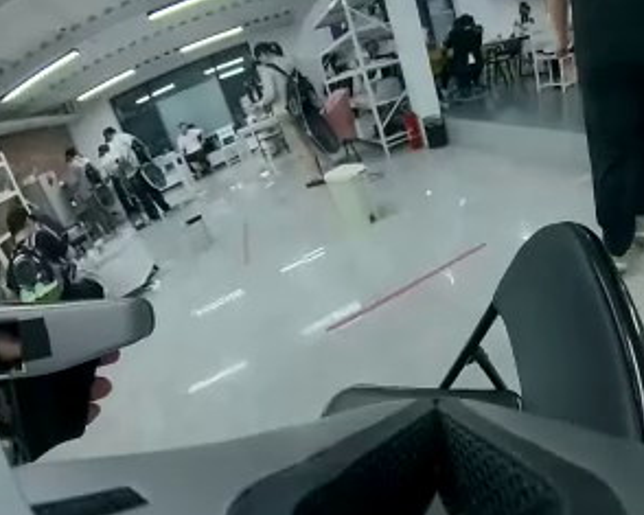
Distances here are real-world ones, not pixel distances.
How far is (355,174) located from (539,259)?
1.891 metres

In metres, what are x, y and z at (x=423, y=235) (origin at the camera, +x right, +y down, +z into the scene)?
(0.592, -0.128, 1.897)

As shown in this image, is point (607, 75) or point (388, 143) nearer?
point (607, 75)

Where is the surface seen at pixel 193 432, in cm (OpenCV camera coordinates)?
(-56.2, 71.2, 135.6)

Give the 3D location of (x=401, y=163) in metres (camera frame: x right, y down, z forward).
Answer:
(0.781, -0.968, 3.251)

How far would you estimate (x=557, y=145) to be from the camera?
187.5 cm

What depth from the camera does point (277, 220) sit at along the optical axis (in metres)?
3.135

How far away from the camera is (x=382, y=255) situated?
74.81 inches

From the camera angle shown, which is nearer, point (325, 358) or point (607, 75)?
point (607, 75)

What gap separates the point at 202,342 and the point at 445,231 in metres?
1.514

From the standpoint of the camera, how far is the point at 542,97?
9.174ft

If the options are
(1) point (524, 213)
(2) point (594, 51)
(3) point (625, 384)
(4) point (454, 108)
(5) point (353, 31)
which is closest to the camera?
(3) point (625, 384)

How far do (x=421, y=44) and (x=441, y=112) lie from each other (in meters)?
0.813

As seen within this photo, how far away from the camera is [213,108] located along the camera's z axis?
5775 millimetres

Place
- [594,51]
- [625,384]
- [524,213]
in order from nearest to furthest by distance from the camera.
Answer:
[625,384]
[594,51]
[524,213]

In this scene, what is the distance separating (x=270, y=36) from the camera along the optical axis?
5.344 metres

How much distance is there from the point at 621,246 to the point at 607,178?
0.300m

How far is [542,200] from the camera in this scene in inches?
66.37

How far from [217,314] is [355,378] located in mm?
1139

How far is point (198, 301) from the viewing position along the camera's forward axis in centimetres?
236.4

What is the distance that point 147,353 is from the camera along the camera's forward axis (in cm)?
204.5

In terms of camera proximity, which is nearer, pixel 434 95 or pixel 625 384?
pixel 625 384

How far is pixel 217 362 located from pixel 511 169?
2.347 meters
